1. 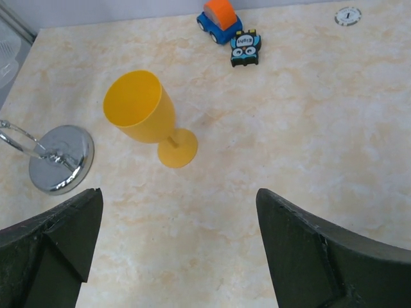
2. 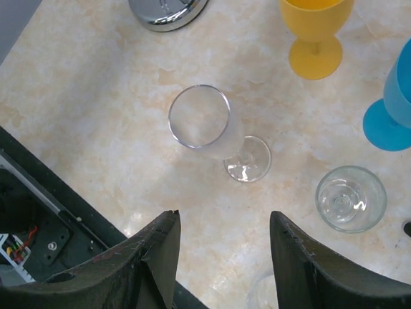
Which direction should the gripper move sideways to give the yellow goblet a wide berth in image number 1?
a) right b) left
a) right
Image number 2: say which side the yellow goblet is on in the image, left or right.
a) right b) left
a) right
